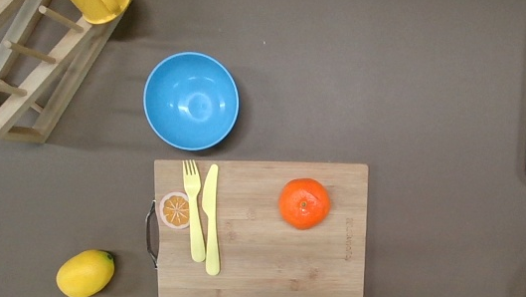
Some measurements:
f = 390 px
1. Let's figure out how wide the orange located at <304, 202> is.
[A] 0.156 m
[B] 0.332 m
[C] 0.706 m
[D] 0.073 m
D
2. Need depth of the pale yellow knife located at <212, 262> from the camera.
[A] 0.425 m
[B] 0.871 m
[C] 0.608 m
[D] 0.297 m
C
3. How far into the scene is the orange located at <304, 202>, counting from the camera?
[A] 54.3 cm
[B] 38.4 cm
A
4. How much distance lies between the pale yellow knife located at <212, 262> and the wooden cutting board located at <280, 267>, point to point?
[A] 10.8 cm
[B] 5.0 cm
A
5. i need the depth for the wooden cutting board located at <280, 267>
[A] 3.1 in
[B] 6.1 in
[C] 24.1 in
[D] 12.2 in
C
